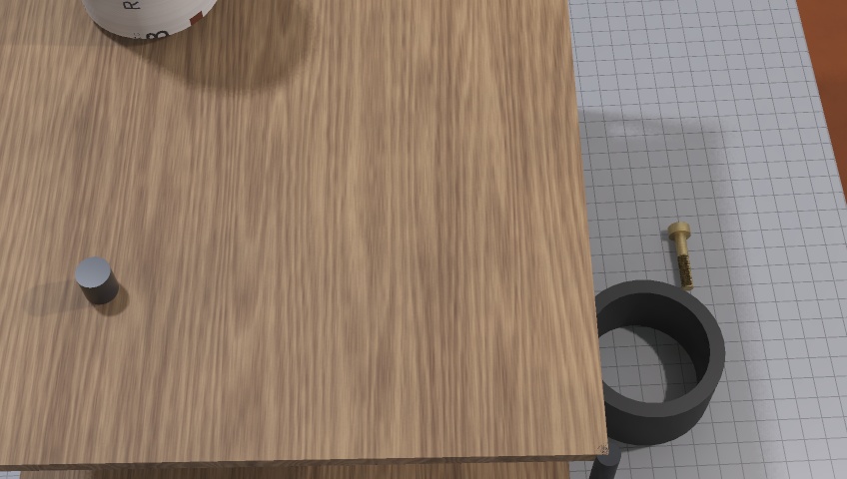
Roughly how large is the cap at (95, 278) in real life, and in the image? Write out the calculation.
Physical size ≈ 2.0 cm
Endpoints: (86, 259), (107, 301)
Apparent size = √((107 - 86)² + (301 - 259)²) = 47 px
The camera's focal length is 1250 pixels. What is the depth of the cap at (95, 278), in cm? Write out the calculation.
Depth = focal length · physical size / apparent size = 1250 · 2.0 / 47 = 53.2 cm
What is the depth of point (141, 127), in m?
0.566
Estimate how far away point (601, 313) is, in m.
0.802
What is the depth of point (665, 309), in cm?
81.3
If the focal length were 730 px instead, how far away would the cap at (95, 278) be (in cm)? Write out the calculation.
Depth = focal length · physical size / apparent size = 730 · 2.0 / 47 = 31.1 cm
